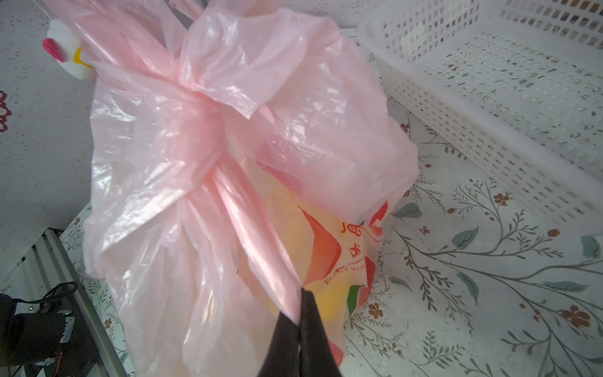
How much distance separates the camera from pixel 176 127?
8.6 cm

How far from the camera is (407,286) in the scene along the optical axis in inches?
9.09

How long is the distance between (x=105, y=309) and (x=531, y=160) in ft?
1.911

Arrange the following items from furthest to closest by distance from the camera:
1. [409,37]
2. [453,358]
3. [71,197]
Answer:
[71,197]
[409,37]
[453,358]

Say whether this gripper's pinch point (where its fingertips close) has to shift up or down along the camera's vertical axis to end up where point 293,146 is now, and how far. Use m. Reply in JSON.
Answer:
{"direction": "up", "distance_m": 0.068}

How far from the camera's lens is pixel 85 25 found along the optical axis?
0.092 m

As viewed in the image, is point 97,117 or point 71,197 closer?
point 97,117

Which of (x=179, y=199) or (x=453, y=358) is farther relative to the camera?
(x=453, y=358)

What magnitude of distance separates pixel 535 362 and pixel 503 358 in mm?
22

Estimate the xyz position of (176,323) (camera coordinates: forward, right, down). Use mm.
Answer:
(105, -61, 64)

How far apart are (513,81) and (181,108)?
16.29 inches

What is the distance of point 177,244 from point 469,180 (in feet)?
1.021

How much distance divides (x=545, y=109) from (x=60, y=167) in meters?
0.936

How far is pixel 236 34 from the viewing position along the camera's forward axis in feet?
0.273

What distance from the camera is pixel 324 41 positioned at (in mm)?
90

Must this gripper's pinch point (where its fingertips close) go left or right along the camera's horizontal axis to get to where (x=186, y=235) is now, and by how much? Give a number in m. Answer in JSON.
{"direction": "left", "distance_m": 0.052}

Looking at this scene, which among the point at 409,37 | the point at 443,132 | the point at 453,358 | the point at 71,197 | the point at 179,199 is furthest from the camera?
the point at 71,197

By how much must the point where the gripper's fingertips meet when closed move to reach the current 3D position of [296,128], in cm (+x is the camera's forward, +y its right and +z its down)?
(0.3, -0.2, -7.5)

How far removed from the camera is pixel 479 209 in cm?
24.1

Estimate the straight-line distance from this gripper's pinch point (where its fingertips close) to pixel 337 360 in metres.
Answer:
0.113

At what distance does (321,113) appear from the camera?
0.095m

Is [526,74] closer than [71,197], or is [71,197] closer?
[526,74]

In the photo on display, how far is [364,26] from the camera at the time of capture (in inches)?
11.51

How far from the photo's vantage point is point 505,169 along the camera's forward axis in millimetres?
212

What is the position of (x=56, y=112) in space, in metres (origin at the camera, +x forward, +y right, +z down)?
(0.487, -0.564, -0.156)

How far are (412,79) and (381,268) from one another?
0.200m

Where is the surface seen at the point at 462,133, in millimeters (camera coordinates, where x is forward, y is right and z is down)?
(236, 184, -54)
